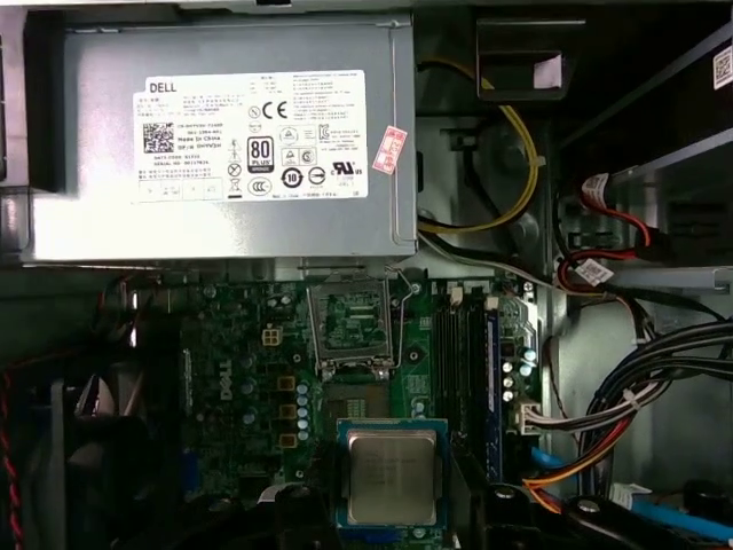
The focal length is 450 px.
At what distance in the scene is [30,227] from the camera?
0.492 feet

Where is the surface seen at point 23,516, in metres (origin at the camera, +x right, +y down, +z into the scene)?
(-0.112, 0.077, 0.146)

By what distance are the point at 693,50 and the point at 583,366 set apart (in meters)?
0.200

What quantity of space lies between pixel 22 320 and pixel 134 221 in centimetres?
6.0

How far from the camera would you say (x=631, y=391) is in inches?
9.24

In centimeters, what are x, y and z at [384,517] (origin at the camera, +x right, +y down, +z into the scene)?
(0.6, 8.0, 15.2)

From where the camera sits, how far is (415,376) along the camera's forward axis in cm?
29.2

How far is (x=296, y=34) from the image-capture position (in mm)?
149

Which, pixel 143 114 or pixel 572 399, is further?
pixel 572 399

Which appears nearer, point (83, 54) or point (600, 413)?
point (83, 54)

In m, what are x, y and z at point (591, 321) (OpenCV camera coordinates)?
(0.152, 0.028, 0.306)

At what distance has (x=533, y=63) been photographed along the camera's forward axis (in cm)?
15.6

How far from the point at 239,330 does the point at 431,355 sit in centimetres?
12.5

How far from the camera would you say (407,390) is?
0.959 feet

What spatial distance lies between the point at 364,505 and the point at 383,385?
0.141 metres

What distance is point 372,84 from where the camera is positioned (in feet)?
0.492

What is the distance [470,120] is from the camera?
0.302 m

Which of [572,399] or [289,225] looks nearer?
[289,225]

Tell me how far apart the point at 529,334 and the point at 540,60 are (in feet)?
0.597

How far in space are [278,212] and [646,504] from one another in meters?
0.274

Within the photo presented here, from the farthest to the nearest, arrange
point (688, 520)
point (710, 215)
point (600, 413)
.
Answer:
1. point (710, 215)
2. point (688, 520)
3. point (600, 413)

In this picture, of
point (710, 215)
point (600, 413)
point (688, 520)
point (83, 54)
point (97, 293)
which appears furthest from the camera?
point (710, 215)

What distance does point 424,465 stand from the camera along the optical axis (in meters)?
0.150
